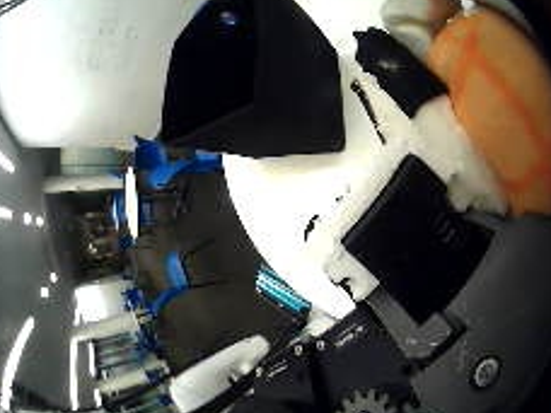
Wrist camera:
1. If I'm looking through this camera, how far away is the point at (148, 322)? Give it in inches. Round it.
163 in.
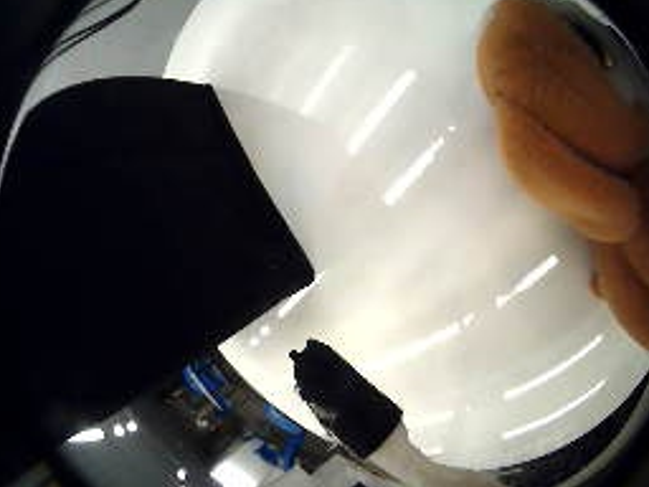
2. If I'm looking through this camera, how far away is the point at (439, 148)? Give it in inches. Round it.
3 in.
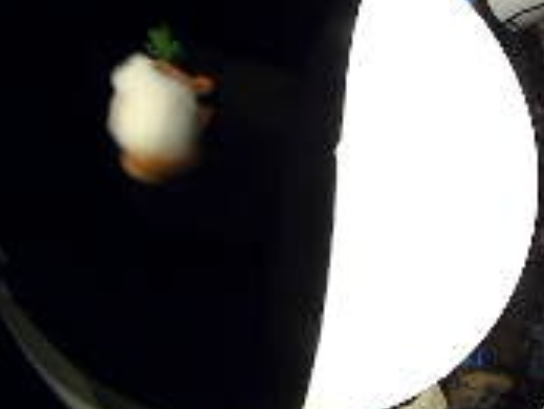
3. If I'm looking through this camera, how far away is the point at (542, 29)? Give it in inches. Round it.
32 in.
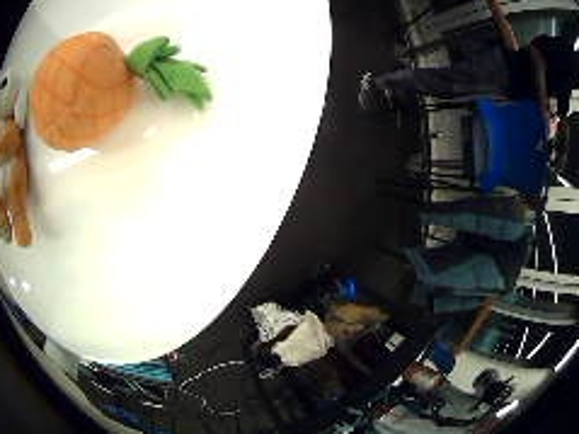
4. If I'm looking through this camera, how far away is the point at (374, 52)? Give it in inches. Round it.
38 in.
